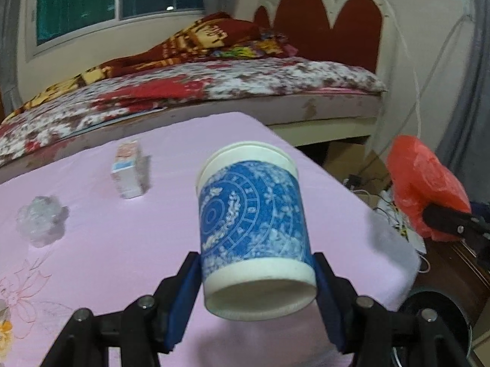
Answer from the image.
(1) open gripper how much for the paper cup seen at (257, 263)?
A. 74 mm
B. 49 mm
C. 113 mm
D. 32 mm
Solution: B
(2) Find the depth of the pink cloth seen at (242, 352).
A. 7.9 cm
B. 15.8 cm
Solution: B
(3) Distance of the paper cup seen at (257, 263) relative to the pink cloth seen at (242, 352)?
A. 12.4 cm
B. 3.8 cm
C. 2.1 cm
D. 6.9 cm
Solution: A
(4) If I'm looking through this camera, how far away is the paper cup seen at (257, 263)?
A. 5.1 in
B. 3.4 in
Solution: B
